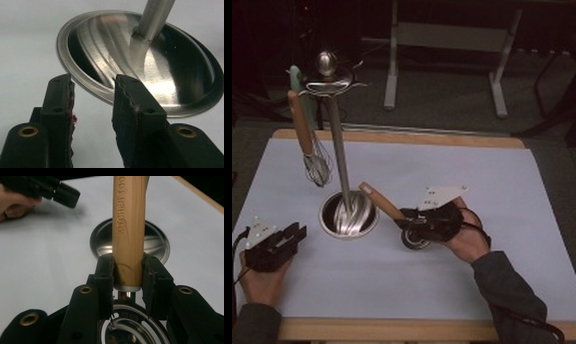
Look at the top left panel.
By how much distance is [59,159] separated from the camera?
0.250 feet

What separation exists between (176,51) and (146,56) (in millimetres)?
32

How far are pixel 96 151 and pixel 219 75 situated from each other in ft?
0.445

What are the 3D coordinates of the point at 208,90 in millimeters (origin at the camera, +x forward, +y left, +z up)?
(200, -73, -6)

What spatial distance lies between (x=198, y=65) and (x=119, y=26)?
79 millimetres

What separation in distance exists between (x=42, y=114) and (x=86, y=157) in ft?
0.225

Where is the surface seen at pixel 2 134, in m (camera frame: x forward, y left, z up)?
(0.128, 0.063, -0.029)

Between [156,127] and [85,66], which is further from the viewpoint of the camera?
[85,66]

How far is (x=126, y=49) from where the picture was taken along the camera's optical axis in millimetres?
210

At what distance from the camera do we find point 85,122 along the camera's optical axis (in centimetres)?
15.0

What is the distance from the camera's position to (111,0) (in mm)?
293

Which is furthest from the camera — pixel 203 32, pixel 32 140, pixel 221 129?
pixel 203 32

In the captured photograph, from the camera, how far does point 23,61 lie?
17.7cm

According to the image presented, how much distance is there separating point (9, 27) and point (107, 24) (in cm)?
9.3

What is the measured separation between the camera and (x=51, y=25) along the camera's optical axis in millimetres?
222

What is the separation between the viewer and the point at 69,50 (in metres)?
0.193

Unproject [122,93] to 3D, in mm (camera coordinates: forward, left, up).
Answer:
(92, -4, -4)

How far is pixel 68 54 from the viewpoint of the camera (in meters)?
0.190

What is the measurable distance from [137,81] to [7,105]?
89mm

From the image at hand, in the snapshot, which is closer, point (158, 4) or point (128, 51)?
point (158, 4)

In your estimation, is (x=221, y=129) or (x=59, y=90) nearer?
(x=59, y=90)

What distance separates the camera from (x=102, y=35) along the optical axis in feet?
0.718

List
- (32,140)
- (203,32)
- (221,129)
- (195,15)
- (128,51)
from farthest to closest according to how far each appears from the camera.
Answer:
1. (195,15)
2. (203,32)
3. (128,51)
4. (221,129)
5. (32,140)
